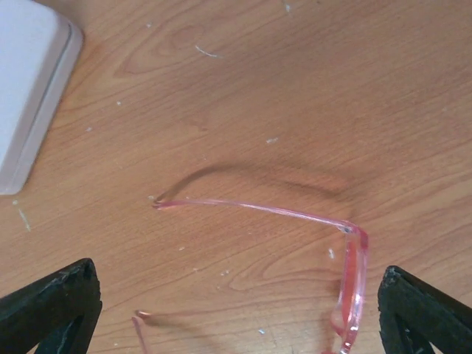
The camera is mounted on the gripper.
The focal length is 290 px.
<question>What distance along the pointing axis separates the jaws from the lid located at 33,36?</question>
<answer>approx. 17.9 cm</answer>
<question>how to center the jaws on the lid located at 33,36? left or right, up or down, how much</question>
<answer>16.4 cm left, 6.6 cm up</answer>
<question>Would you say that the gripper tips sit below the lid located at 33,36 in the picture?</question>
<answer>yes</answer>
